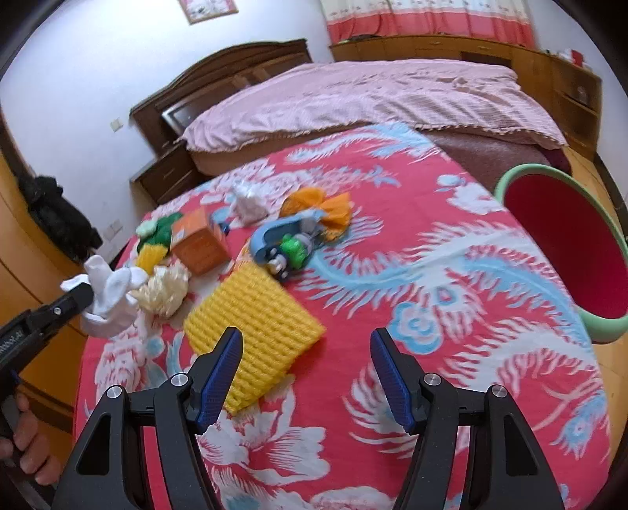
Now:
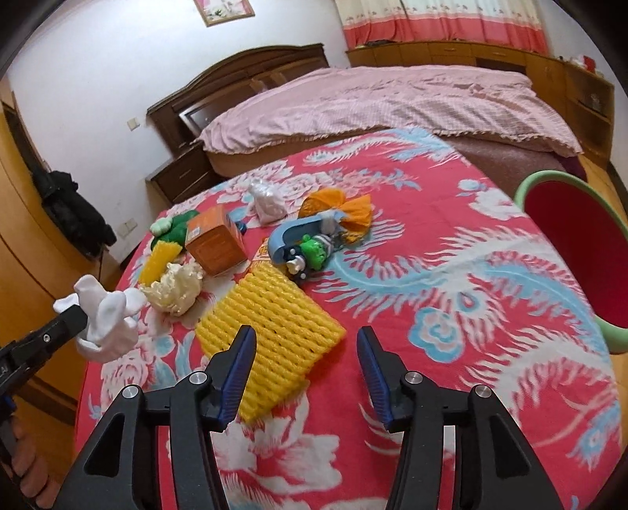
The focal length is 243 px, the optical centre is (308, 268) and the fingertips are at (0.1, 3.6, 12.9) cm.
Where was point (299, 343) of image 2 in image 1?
[280, 340]
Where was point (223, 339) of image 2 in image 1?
[209, 336]
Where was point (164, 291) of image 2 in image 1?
[152, 294]
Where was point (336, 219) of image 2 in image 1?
[315, 218]
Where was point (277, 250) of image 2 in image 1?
[258, 251]
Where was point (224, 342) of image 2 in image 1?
[210, 338]
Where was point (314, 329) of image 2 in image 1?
[295, 326]
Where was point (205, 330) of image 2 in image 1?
[193, 326]
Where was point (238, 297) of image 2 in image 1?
[222, 296]
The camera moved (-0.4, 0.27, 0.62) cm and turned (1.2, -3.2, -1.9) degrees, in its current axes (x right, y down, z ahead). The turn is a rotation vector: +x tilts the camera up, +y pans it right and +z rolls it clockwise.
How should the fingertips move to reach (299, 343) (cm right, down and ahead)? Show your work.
In image 1: (280, 340)
Lens distortion: small
Corrected for the turn = (280, 340) rotated by (-1.2, 3.2, 1.9) degrees = (291, 344)
Parallax in x = 291 - 299 = -8 px, too small to triangulate
Estimated depth ≈ 13.3 cm
Right of the camera = (x - centre x) · depth / focal length = (299 - 308) · 13.3 / 243 = -0.5 cm
Down from the camera = (y - centre y) · depth / focal length = (343 - 268) · 13.3 / 243 = 4.1 cm
Offset = (right, down, depth) - fingertips = (-0.5, 4.1, 13.3) - (0.1, 3.6, 12.9) = (-0.6, 0.5, 0.4) cm
If I closed now, would that point be between the fingertips? yes
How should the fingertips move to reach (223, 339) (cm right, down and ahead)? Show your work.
In image 1: (209, 336)
Lens distortion: small
Corrected for the turn = (209, 336) rotated by (-1.2, 3.2, 1.9) degrees = (222, 337)
Parallax in y = 337 - 339 = -2 px, too small to triangulate
Estimated depth ≈ 14.3 cm
Right of the camera ≈ -5.4 cm
Down from the camera ≈ 4.5 cm
Offset = (right, down, depth) - fingertips = (-5.4, 4.5, 14.3) - (0.1, 3.6, 12.9) = (-5.5, 0.9, 1.4) cm
If I closed now, would that point be between the fingertips? no
